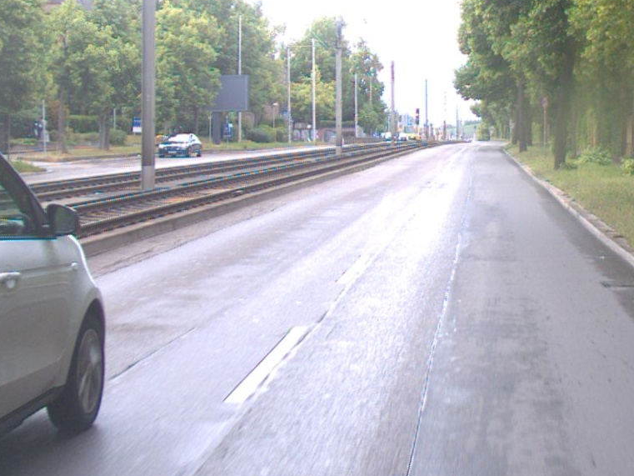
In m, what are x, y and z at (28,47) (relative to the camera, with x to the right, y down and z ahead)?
(-10.99, -7.02, 53.48)

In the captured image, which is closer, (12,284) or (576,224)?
(12,284)

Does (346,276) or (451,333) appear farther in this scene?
(346,276)

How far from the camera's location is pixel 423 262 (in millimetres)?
15276

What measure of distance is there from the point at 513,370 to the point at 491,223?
43.5 ft

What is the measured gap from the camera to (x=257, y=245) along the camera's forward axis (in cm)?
1738

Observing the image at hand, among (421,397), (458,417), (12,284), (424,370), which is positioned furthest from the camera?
(424,370)

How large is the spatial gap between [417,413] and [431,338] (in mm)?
2485

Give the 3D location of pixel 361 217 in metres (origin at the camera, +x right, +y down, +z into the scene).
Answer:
(0.75, -0.32, 22.62)

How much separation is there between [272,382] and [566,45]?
36.6 m

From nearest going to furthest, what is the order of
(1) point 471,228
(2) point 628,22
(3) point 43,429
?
1. (3) point 43,429
2. (1) point 471,228
3. (2) point 628,22

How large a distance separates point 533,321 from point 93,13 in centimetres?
7359

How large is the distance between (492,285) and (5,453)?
7574mm

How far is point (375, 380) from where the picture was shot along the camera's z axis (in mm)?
8264

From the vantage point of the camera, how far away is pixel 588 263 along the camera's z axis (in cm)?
1517

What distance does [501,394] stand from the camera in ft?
25.3

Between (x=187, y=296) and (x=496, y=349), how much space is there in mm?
3959

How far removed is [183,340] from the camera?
995cm

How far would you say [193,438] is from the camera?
6.80 m

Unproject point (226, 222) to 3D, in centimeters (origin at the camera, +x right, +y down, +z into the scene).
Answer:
(-138, -23, 2113)

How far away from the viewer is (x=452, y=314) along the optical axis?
36.5 feet

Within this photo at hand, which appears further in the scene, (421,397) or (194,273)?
(194,273)

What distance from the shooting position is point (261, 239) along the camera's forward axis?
59.9ft
